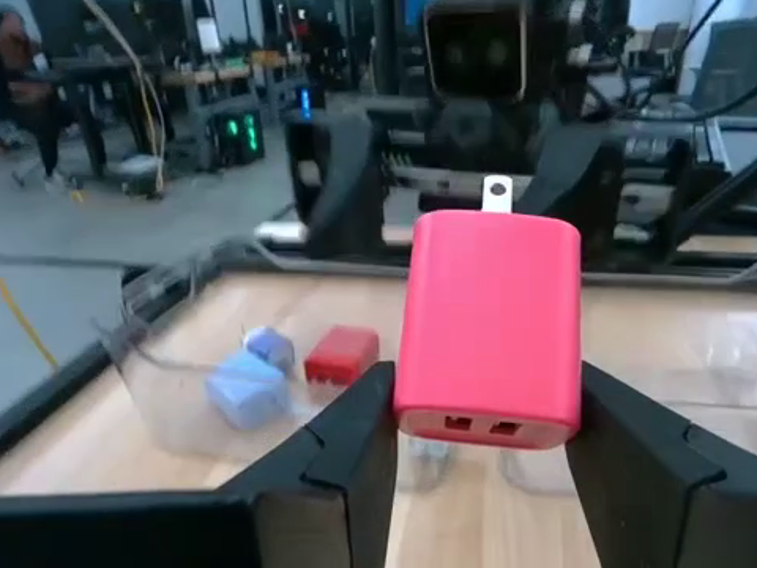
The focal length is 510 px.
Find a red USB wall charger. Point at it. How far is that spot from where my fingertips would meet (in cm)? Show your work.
Where the fingertips would meet: at (475, 378), depth ≈ 11.0 cm
Red USB wall charger: at (489, 330), depth ≈ 9.1 cm
Forward = object depth - fingertip depth = 9.1 - 11.0 = -1.9 cm
Right of the fingertips ≈ 0.1 cm
Down from the fingertips ≈ -1.2 cm
Total distance = √(forward² + right² + down²) = √((-1.9)² + 0.1² + (-1.2)²) = 2.2 cm
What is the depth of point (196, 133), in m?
4.567
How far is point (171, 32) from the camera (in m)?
4.354
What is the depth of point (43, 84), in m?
3.904
